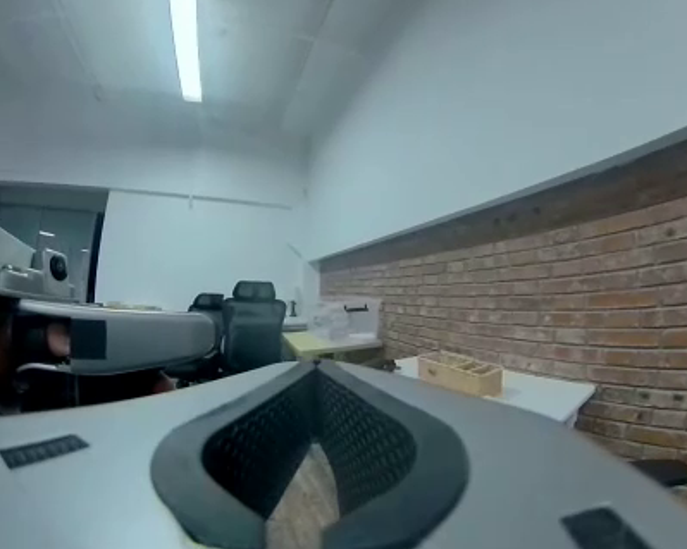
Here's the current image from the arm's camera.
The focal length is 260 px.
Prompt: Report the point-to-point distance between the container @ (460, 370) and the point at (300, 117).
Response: 10.0 feet

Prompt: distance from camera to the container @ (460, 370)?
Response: 2.6 feet

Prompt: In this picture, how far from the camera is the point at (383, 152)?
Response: 5.3 feet

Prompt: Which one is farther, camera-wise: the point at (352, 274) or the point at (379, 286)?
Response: The point at (352, 274)

